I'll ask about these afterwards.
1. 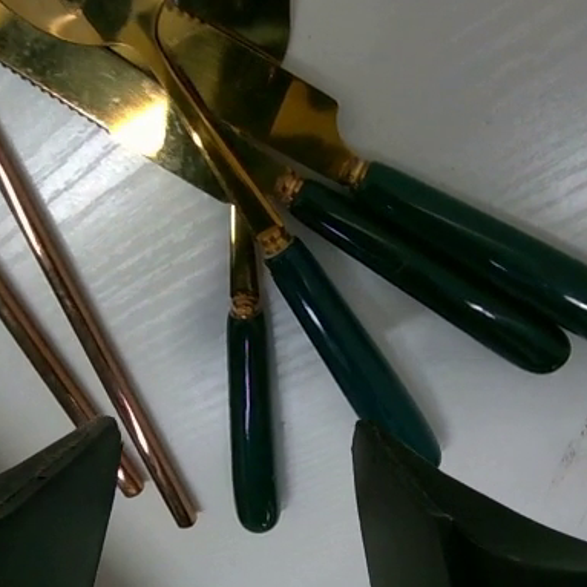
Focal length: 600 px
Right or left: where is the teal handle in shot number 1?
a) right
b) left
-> a
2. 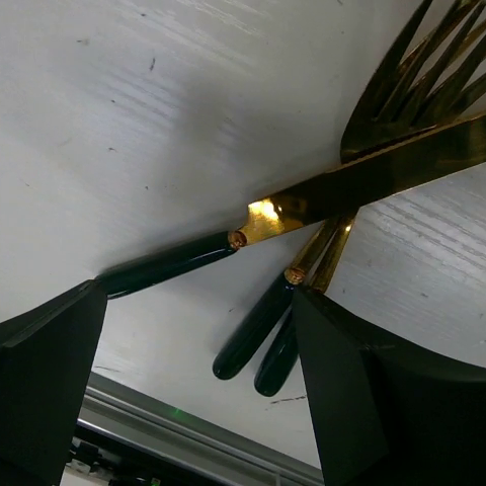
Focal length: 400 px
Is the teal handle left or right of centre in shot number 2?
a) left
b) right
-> a
